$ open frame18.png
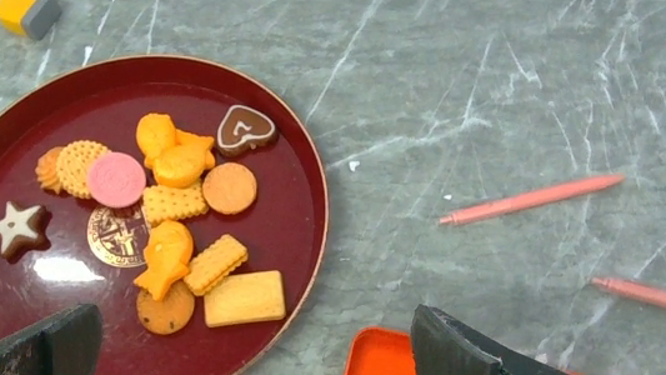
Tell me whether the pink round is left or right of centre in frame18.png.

Left.

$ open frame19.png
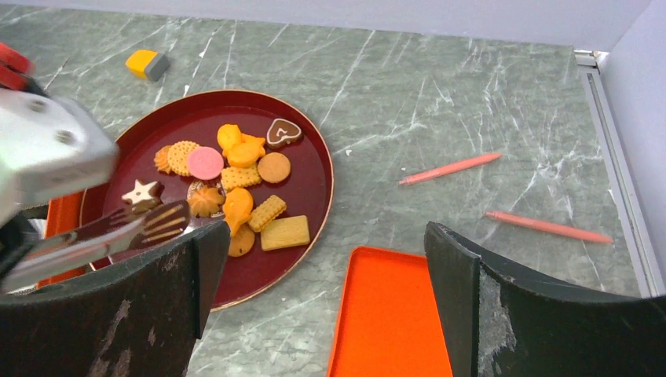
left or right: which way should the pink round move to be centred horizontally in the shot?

Right.

